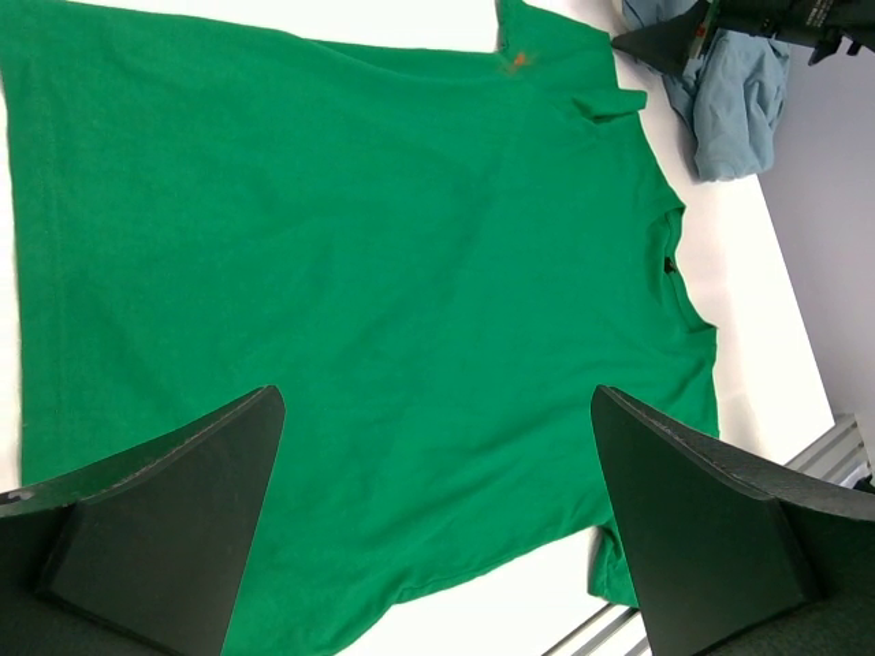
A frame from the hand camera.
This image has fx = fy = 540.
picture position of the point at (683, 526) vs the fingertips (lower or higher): Lower
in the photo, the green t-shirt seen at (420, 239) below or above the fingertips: Above
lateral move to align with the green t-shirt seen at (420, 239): Left: 1.4 centimetres
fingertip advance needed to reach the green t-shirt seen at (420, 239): 22.7 centimetres
